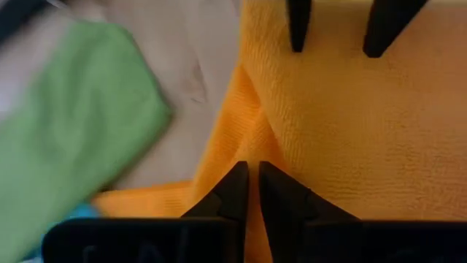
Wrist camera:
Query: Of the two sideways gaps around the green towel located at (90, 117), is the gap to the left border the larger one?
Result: No.
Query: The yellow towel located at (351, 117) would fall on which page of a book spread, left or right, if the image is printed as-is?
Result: Right.
